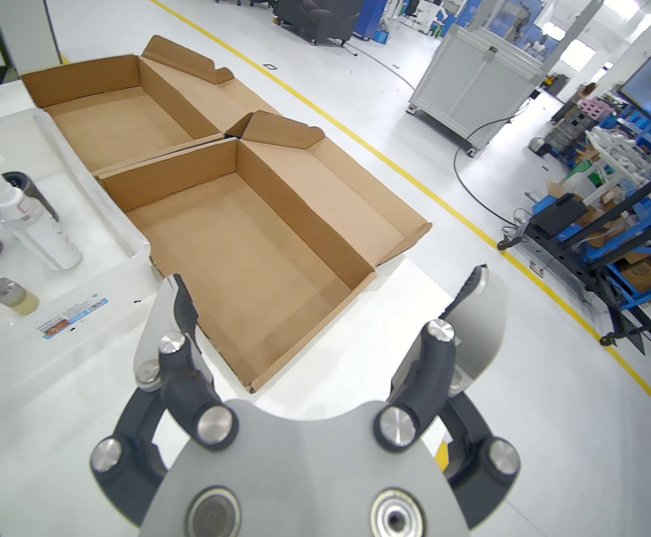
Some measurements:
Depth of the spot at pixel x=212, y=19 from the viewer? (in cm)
256.3 cm.
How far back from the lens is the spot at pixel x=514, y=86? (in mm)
2056 mm.
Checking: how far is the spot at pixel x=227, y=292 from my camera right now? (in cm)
33.7 cm.
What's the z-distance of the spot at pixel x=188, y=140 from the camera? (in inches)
18.5 in.
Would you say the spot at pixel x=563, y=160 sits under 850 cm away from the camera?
Yes.
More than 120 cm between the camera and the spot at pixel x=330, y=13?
Yes.
